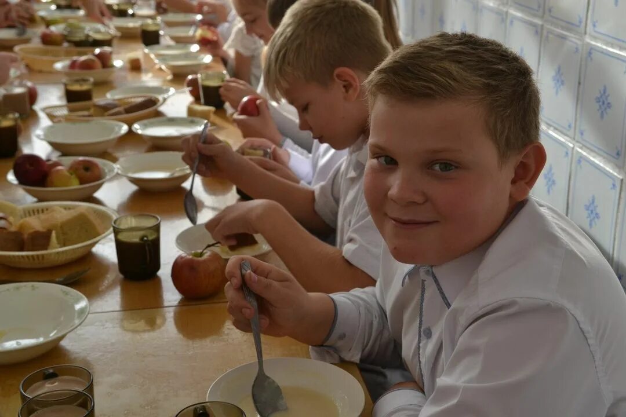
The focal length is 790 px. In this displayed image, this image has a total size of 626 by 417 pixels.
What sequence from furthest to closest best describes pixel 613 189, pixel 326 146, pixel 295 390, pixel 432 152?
pixel 326 146
pixel 613 189
pixel 295 390
pixel 432 152

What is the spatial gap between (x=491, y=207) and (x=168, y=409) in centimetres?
51

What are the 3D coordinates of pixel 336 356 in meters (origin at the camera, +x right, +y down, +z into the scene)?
(0.04, 0.23, 1.26)

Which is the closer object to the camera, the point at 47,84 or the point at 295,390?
the point at 295,390

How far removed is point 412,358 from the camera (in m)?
1.18

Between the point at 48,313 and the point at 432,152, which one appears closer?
the point at 432,152

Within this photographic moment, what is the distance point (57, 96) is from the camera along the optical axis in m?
2.79

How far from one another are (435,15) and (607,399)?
198cm

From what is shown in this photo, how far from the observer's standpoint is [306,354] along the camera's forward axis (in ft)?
4.10

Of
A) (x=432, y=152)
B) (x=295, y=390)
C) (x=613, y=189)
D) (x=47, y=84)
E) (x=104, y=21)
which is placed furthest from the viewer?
(x=104, y=21)

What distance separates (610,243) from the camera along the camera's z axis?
1546 millimetres

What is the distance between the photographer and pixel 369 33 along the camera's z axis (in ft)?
5.44

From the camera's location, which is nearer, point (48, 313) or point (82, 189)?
point (48, 313)

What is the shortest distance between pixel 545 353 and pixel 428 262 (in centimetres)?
20

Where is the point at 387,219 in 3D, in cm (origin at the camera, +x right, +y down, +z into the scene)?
(9, 1, 101)

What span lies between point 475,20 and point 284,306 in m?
1.37

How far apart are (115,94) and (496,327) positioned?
6.88 ft

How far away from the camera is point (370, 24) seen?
65.8 inches

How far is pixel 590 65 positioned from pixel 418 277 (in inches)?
26.9

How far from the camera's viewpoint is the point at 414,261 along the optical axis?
1009 millimetres

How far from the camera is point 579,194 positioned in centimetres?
167

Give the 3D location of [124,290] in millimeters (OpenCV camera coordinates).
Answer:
(-344, 150, 1446)

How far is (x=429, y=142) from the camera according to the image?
933 millimetres
